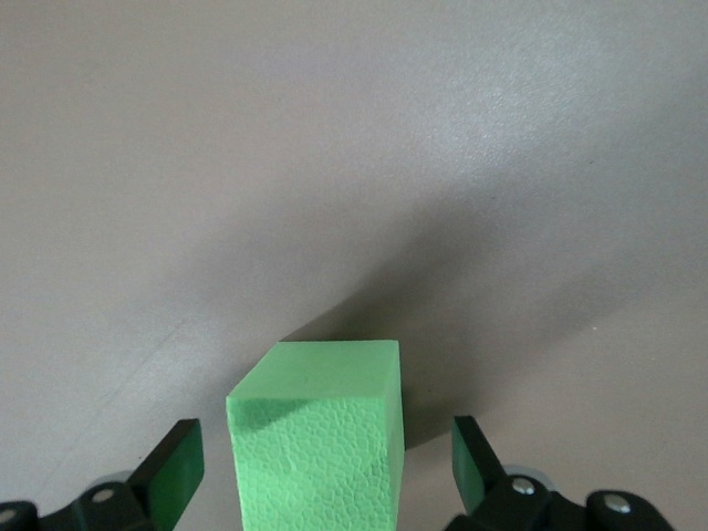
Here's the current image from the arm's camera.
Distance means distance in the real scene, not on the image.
[request] Distance from point (51, 196) to point (71, 324)?
[reply] ~6.9 cm
[request] Compared to point (584, 299), how much farther from the lens is point (71, 324)?
[reply] ~4.1 cm
[request] Tell me the distance from the viewpoint to point (667, 320).
[reply] ~18.6 cm
